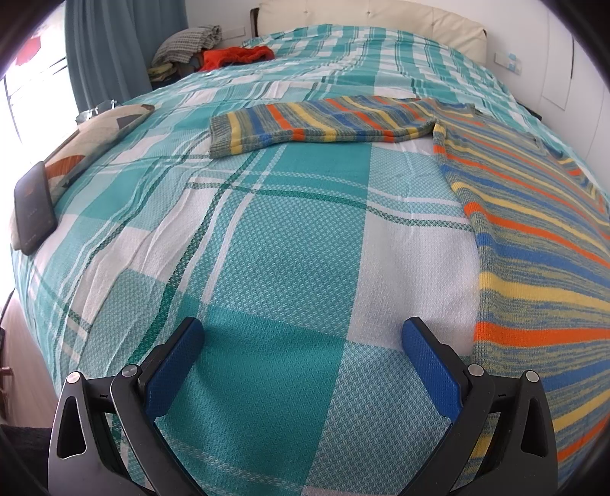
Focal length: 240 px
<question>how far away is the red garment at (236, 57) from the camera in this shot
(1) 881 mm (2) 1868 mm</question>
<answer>1</answer>
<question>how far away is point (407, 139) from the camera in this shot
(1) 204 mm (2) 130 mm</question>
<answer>1</answer>
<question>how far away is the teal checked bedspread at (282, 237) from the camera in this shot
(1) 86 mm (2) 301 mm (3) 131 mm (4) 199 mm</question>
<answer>3</answer>
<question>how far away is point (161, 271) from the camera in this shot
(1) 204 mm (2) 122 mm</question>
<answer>2</answer>
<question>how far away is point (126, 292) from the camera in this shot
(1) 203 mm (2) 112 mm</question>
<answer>2</answer>
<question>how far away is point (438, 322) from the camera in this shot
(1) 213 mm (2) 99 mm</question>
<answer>2</answer>
